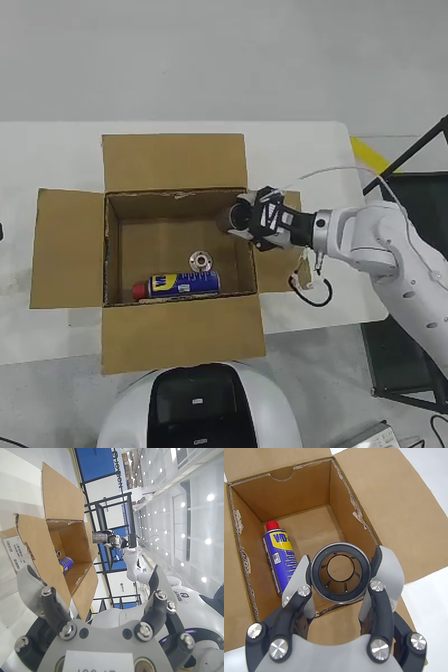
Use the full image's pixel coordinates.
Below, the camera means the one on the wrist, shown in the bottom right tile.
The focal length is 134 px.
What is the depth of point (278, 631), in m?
0.065
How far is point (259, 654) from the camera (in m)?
0.064
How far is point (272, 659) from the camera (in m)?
0.053
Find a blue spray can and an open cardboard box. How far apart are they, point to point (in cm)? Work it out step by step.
Blue spray can: pixel (281, 553), depth ≈ 30.8 cm
Open cardboard box: pixel (399, 506), depth ≈ 23.9 cm
Gap in the image plane ≈ 25.9 cm
Depth gap = 30.8 − 23.9 = 6.9 cm
Distance = √(gap in the image plane² + depth gap²) = √(25.9² + 6.9²) = 26.8 cm
